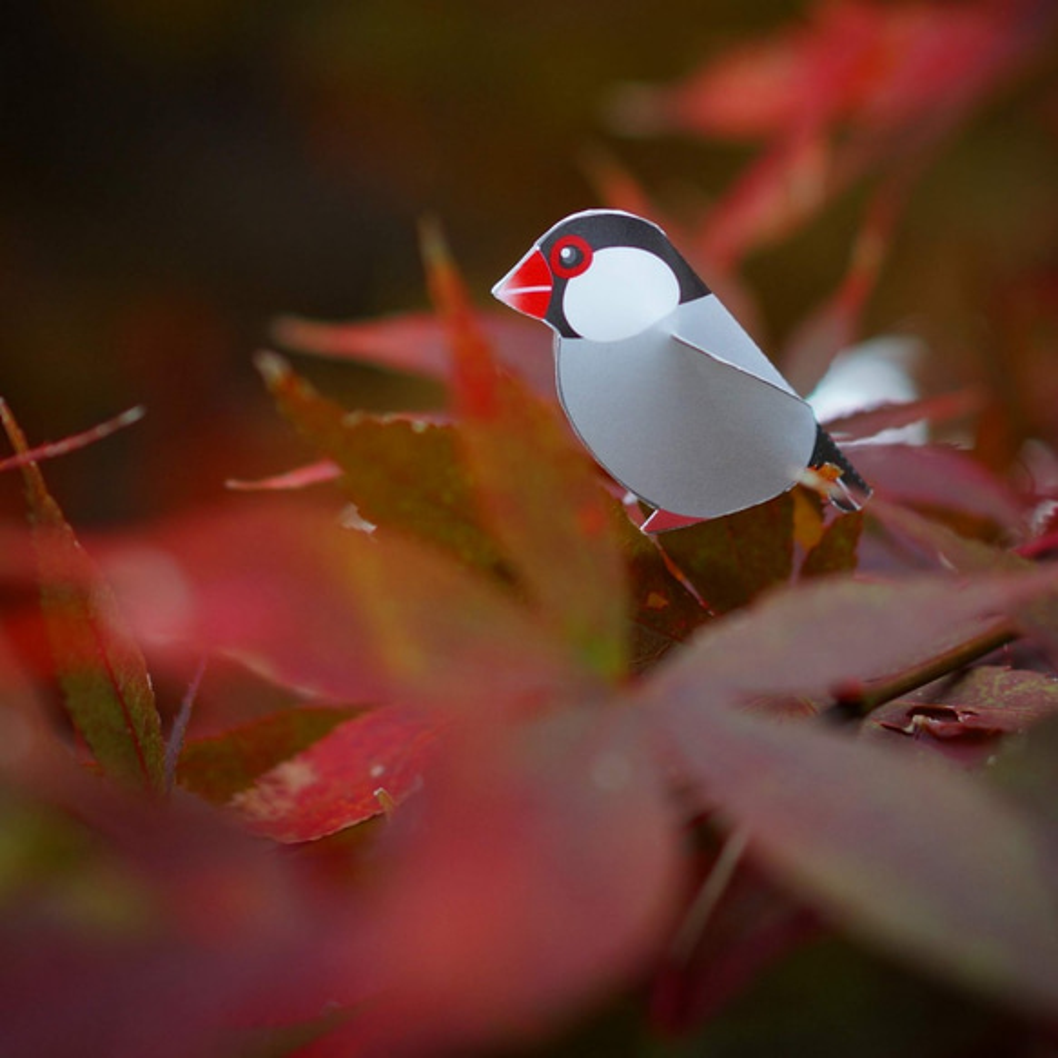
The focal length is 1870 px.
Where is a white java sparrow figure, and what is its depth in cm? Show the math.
Position in the image: (666, 376)
Endpoints: (543, 238), (841, 507)
Apparent size = sqrt((841 - 543)^2 + (507 - 238)^2) = 401 px
Physical size ≈ 4.3 cm
Depth = focal length * physical size / apparent size = 1870 * 4.3 / 401 = 20.1 cm
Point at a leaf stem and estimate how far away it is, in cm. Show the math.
Position in the image: (920, 674)
Endpoints: (824, 714), (1017, 630)
Apparent size = sqrt((1017 - 824)^2 + (714 - 630)^2) = 210 px
Physical size ≈ 2.1 cm
Depth = focal length * physical size / apparent size = 1870 * 2.1 / 210 = 18.7 cm
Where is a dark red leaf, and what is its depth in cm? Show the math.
Position in the image: (536, 487)
Endpoints: (427, 240), (619, 672)
Apparent size = sqrt((619 - 427)^2 + (672 - 240)^2) = 473 px
Physical size ≈ 4.3 cm
Depth = focal length * physical size / apparent size = 1870 * 4.3 / 473 = 17.0 cm
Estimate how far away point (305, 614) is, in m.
0.172
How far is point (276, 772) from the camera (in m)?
0.197
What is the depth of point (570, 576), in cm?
17.2
